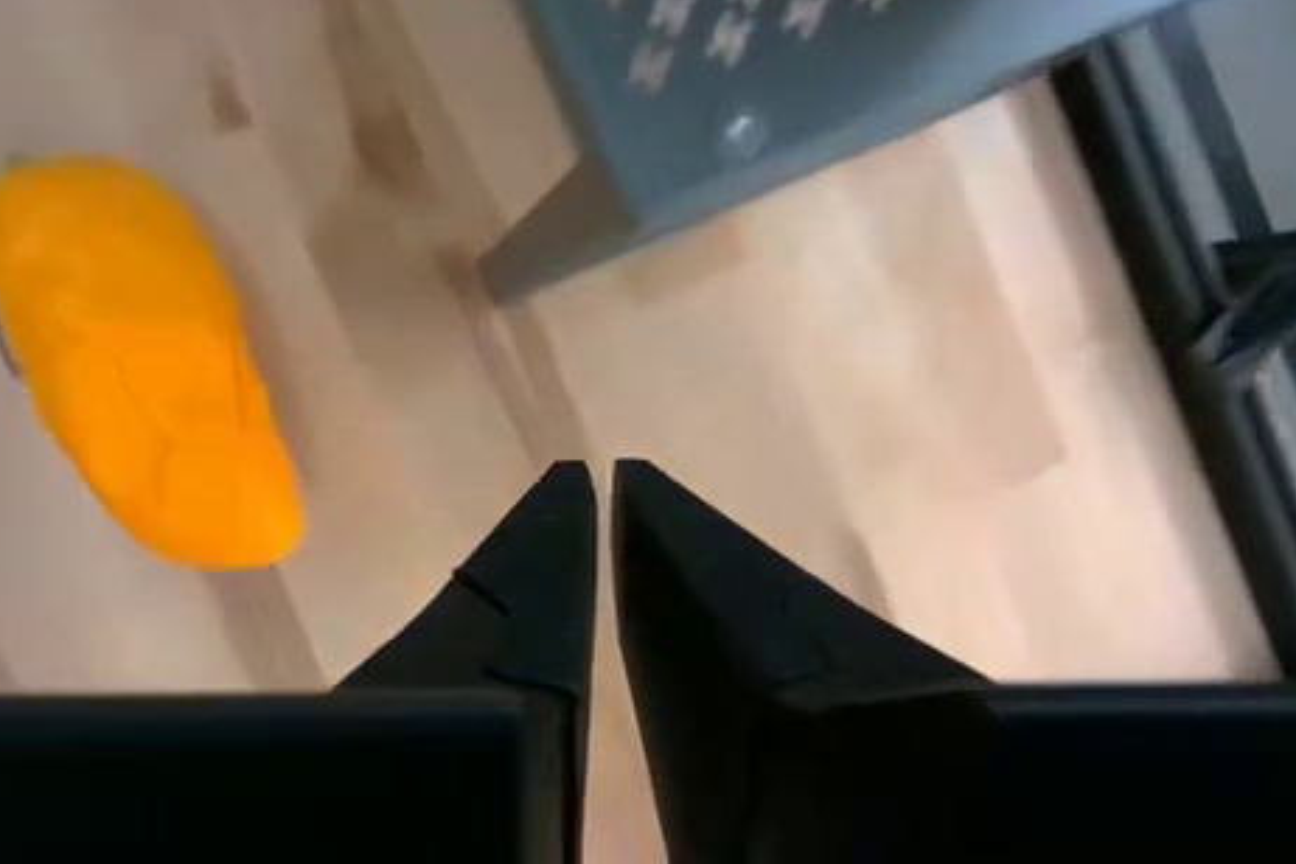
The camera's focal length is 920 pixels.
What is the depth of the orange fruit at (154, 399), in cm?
22.4
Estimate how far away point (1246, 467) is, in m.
0.327
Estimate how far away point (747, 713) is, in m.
0.062
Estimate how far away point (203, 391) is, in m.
0.219
